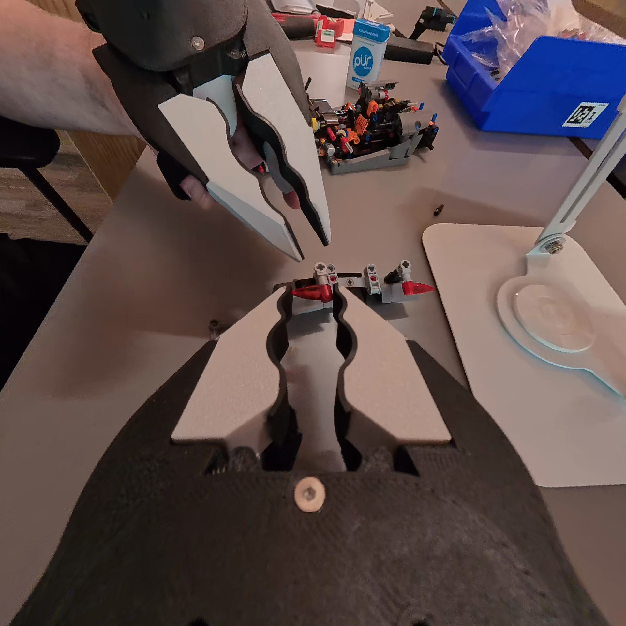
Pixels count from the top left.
- estimated depth of the spot at pixel (233,22) (inches): 5.2
- depth gap the spot at pixel (408,83) vs the spot at pixel (416,458) (inches): 15.6
- depth difference (the spot at pixel (492,186) farther than the spot at pixel (18,426)) (inches): 6.5
- spatial distance the spot at pixel (210,76) to the spot at pixel (408,83) (inches): 18.3
